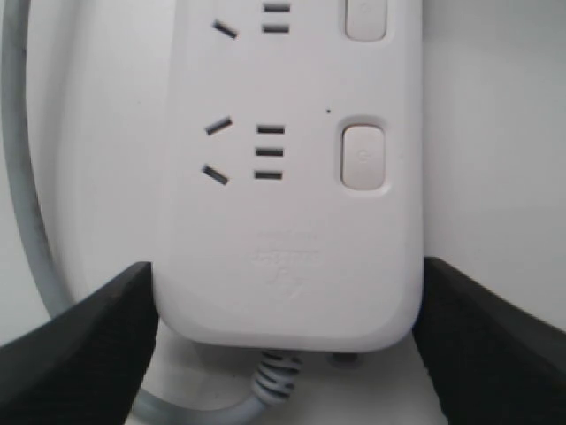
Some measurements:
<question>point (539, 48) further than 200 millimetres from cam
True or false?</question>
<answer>false</answer>
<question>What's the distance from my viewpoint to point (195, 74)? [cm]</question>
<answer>About 11.9 centimetres.</answer>
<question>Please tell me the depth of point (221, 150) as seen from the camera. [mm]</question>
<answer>115 millimetres from the camera.</answer>
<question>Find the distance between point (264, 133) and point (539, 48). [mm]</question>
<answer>Estimated: 100 millimetres.</answer>
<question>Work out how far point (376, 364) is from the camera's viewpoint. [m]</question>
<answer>Approximately 0.132 metres.</answer>
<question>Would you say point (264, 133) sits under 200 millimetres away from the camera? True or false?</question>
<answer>true</answer>
